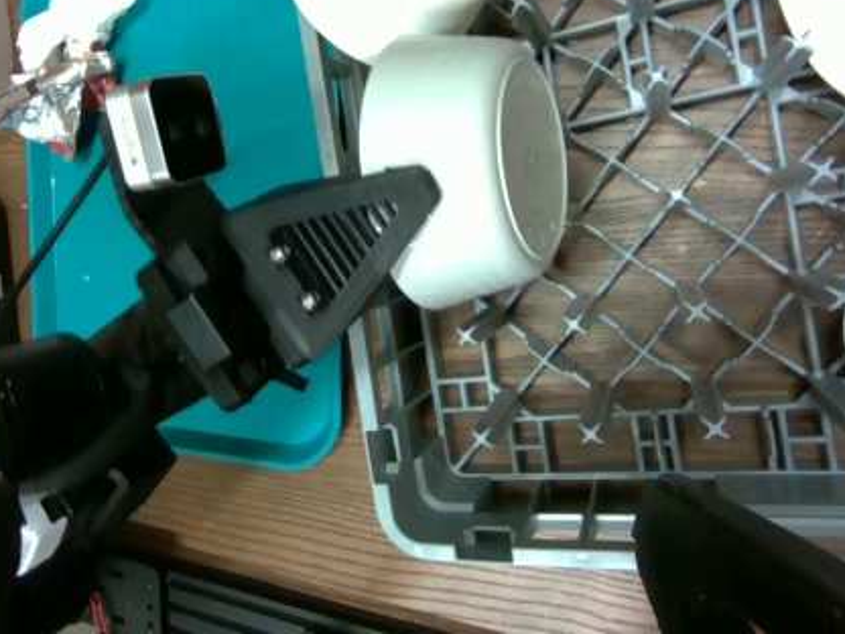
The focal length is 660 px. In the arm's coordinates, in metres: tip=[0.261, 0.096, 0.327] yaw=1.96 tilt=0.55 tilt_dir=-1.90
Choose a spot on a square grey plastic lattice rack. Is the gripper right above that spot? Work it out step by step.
Square grey plastic lattice rack: at (651, 366)
Going straight down, the gripper lands at: (563, 288)
Offset right in the image ≈ 0.048 m
Offset up in the image ≈ -0.043 m
Image right, in the arm's axes = (cos(yaw), sin(yaw)) = (cos(1.96), sin(1.96)) = (-0.379, 0.925)
Image up, in the arm's axes = (-sin(yaw), cos(yaw)) = (-0.925, -0.379)
Move = offset right × image right + offset up × image up = 0.048 × (-0.379, 0.925) + (-0.043) × (-0.925, -0.379) = (0.022, 0.061) m
New position = tip + move = (0.261, 0.096) + (0.022, 0.061) = (0.283, 0.157) m
Length of the move = √(0.022² + 0.061²) = 0.065 m
Lined up (within 0.02 m)? 0.065 ≥ 0.02, so no
